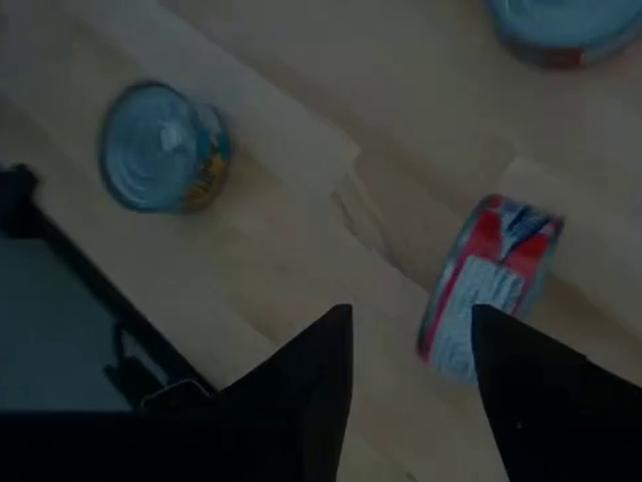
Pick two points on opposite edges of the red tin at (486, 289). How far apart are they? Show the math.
Actual span: about 7.5 cm
Edges: (449, 377), (523, 203)
Span in pixels = sqrt((523 - 449)^2 + (377 - 203)^2) = 189 px
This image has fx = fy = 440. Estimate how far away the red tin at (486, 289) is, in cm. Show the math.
Distance from the camera = focal length * actual span / span in pixels = 440 * 7.5 / 189 = 17.5 cm
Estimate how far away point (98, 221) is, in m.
0.346
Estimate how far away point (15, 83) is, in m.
0.382
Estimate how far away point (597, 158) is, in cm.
21.9
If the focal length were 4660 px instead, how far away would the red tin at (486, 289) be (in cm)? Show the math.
Distance from the camera = focal length * actual span / span in pixels = 4660 * 7.5 / 189 = 184.9 cm
